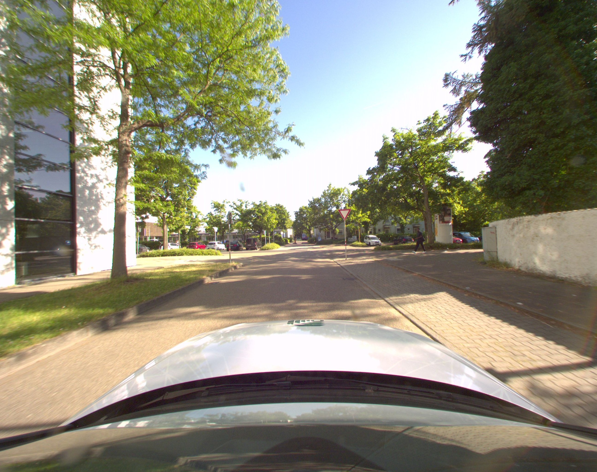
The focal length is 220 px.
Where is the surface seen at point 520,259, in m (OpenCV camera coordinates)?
(6.92, 0.78, 7.08)

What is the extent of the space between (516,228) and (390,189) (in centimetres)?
1422

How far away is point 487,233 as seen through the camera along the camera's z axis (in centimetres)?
894

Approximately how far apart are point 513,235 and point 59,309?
41.4 ft

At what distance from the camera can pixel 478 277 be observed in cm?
656

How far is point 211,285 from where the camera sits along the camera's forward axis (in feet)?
25.7

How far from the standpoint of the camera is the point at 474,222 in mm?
43188

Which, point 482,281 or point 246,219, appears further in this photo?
point 246,219

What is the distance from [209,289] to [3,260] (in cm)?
724

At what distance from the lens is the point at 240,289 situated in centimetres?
686

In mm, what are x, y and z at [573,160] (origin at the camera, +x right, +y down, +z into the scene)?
(8995, -2420, 7422)

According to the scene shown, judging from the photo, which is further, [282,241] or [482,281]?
[282,241]

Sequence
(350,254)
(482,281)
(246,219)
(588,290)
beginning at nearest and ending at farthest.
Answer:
(588,290), (482,281), (350,254), (246,219)

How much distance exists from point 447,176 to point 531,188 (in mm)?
11207

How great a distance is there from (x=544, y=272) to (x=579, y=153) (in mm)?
5293

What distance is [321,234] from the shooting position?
171 feet

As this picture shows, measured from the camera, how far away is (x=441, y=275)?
6985mm

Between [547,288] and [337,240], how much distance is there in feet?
124

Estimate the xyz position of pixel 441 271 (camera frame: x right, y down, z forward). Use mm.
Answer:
(4801, 1257, 7699)

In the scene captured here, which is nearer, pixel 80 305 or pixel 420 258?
pixel 80 305

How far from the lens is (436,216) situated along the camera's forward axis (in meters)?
20.8

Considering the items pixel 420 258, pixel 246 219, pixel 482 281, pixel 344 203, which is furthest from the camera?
pixel 344 203

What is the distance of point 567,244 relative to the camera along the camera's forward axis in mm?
5516
